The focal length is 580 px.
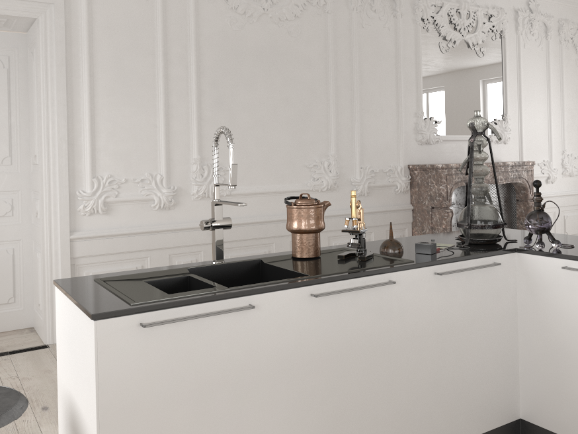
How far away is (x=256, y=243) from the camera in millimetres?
5319

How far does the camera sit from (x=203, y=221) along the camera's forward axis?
2.48 meters

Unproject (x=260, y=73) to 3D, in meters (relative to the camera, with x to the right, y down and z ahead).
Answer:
(-0.26, -1.31, 5.22)

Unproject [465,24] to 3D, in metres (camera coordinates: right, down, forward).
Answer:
(2.02, -2.20, 6.49)

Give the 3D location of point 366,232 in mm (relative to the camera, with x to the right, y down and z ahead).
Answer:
(790, 155, 5966)

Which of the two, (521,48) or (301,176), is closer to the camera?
(301,176)

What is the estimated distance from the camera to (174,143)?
4862 mm

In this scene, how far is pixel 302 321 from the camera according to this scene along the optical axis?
211cm

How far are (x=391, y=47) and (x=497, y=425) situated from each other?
4.27m

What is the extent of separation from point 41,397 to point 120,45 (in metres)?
2.62

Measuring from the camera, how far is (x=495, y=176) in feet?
9.41

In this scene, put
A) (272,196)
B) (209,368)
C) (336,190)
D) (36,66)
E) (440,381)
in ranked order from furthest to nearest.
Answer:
1. (336,190)
2. (272,196)
3. (36,66)
4. (440,381)
5. (209,368)

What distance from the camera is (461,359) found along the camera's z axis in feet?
8.36

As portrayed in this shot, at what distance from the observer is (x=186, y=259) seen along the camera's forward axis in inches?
197

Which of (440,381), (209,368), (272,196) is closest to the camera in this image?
(209,368)

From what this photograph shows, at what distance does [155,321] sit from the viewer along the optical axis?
72.2 inches

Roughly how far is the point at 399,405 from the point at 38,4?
3725 millimetres

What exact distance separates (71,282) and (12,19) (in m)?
3.02

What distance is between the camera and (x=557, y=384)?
259 cm

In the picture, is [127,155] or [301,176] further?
[301,176]

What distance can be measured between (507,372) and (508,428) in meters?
0.25

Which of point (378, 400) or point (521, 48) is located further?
point (521, 48)

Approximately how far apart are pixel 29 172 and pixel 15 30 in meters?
1.15
